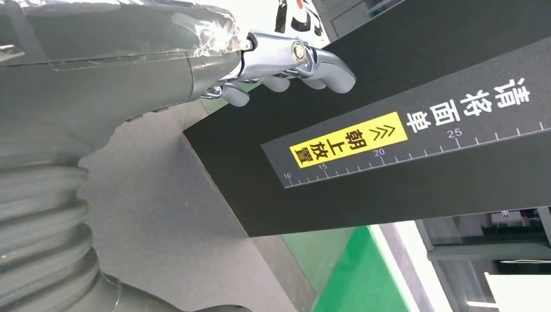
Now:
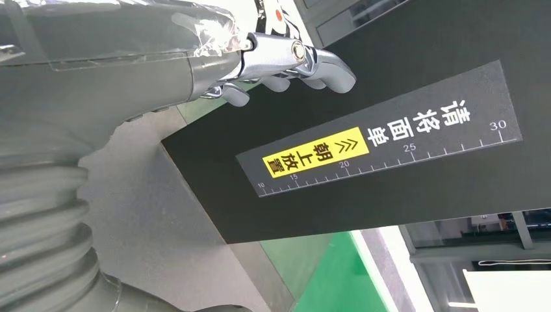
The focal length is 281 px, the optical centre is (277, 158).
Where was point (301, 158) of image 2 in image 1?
[332, 147]
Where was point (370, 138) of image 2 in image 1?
[409, 123]
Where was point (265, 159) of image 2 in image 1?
[292, 148]
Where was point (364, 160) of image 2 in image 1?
[402, 147]
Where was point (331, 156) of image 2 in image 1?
[364, 144]
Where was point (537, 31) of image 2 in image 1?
out of view
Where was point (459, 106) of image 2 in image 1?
[516, 85]
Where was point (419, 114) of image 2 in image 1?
[468, 96]
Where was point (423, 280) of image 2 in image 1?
[441, 278]
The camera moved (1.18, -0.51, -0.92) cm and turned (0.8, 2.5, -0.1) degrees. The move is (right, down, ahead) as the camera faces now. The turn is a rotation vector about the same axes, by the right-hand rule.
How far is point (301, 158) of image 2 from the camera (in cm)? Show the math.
Same point in image 1: (332, 147)
Lens distortion: small
With the camera's turn undone = (332, 147) rotated by (-0.8, -2.5, 0.1) degrees = (319, 151)
Disparity in x = 319 − 301 = 18 px
Pixels from centre = 319 − 277 = 42 px
Depth = (focal length × move right − pixels from centre × move ahead) / disparity = (281 × 1.18 − 42 × (-0.92)) / 18 = (331.58 − (-38.64)) / 18 = 370.22 / 18 = 20.6 cm
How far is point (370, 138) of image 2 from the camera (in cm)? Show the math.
Same point in image 1: (409, 123)
Lens distortion: small
With the camera's turn undone = (409, 123) rotated by (-0.8, -2.5, 0.1) degrees = (394, 128)
Disparity in x = 394 − 370 = 24 px
Pixels from centre = 394 − 277 = 117 px
Depth = (focal length × move right − pixels from centre × move ahead) / disparity = (281 × 1.18 − 117 × (-0.92)) / 24 = (331.58 − (-107.64)) / 24 = 439.22 / 24 = 18.3 cm
